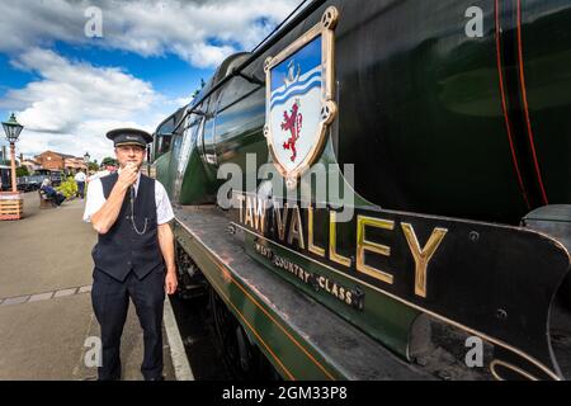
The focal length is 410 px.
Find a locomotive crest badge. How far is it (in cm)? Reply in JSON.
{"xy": [301, 99], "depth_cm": 177.6}
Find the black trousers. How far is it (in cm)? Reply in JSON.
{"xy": [117, 317], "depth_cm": 253.5}
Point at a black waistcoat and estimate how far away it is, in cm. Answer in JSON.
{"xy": [126, 237], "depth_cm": 245.5}
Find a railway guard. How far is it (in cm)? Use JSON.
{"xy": [130, 253], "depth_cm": 247.2}
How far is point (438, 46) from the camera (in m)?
1.34
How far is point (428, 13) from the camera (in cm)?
135.6
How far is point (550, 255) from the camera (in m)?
0.97
